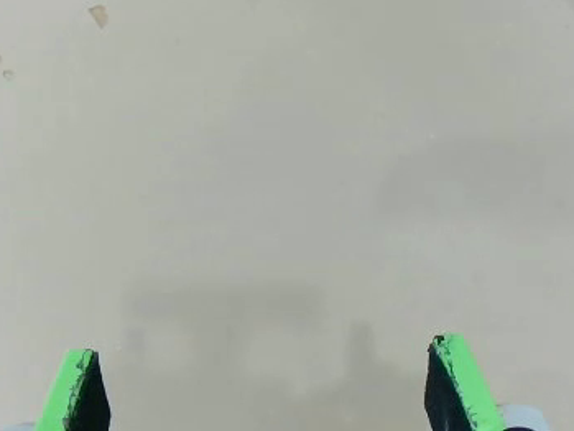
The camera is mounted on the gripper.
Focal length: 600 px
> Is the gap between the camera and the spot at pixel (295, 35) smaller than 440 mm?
yes
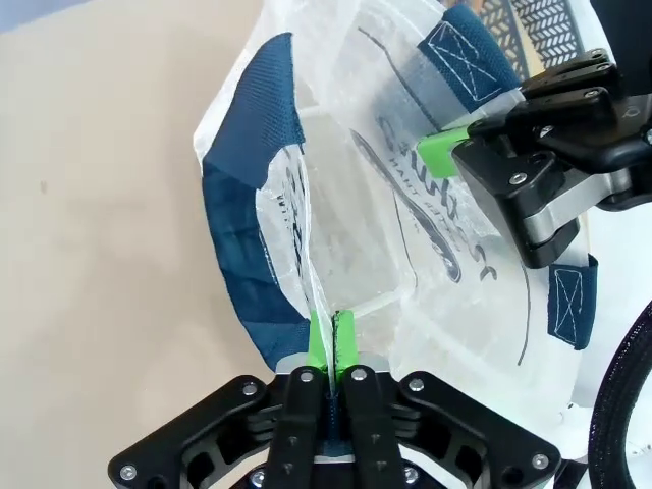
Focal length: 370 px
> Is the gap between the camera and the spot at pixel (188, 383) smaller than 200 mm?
no
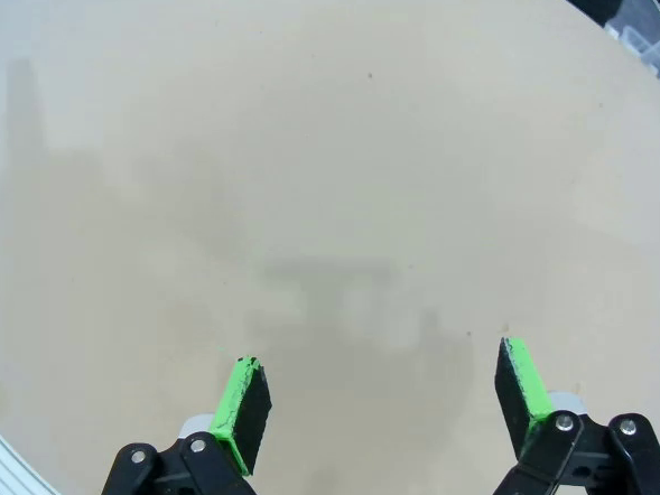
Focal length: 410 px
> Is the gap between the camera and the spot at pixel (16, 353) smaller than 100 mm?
no
